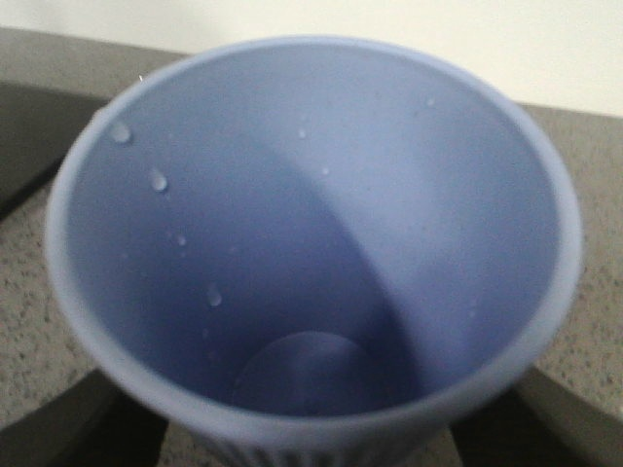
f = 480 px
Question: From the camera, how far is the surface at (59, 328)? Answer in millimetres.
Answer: 186 millimeters

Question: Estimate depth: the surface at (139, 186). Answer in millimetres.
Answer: 101 millimeters

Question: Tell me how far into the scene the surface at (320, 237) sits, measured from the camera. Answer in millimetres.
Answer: 143 millimeters

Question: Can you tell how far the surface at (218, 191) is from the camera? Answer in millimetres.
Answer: 121 millimeters

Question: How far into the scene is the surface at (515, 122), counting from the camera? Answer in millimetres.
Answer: 92 millimeters

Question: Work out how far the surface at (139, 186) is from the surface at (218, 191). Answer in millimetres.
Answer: 24 millimeters

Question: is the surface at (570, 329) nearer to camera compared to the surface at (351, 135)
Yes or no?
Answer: No

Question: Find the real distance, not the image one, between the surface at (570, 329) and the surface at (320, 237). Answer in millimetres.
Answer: 122 millimeters

